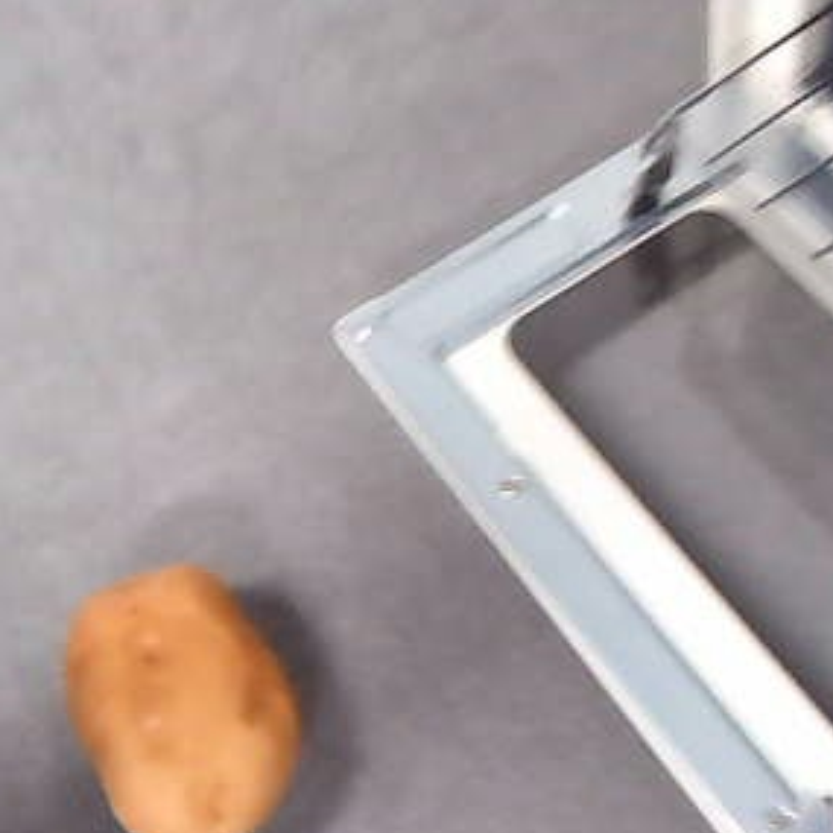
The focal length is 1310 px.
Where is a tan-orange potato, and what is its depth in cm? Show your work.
Location: (179, 708)
Opposite edges: (85, 754), (285, 665)
Apparent size = sqrt((285 - 85)^2 + (754 - 665)^2) = 219 px
True size: about 6.4 cm
Depth = focal length * true size / apparent size = 1310 * 6.4 / 219 = 38.3 cm
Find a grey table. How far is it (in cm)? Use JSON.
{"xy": [147, 223], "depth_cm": 52.4}
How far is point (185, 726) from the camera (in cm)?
37.4
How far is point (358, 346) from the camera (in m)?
0.430
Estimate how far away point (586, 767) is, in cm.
40.4
